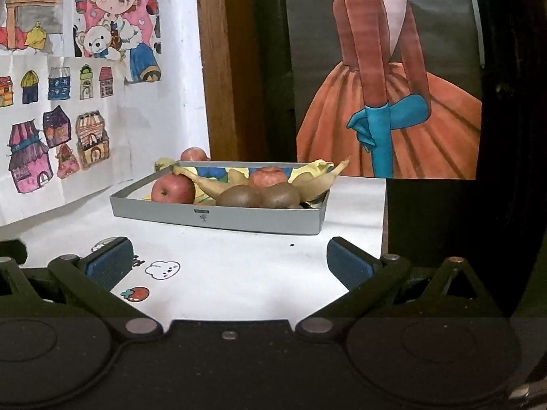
i need the depth for the orange dress located at (441, 147)
Use a full sentence.
=> The orange dress located at (441, 147) lies at roughly 28.6 inches from the camera.
Measure the width of the red apple located at (169, 188) from the image. Use a full sentence.
=> The width across the red apple located at (169, 188) works out to 1.8 inches.
Longest side of the red apple located at (169, 188) — how long? Use a full sentence.
=> The longest visible dimension of the red apple located at (169, 188) is 2.7 inches.
Which is nearest the camera out of the red apple located at (169, 188) and the pink cartoon poster located at (116, 4)? Use a full sentence.
=> Between the red apple located at (169, 188) and the pink cartoon poster located at (116, 4), the lens is nearest to the red apple.
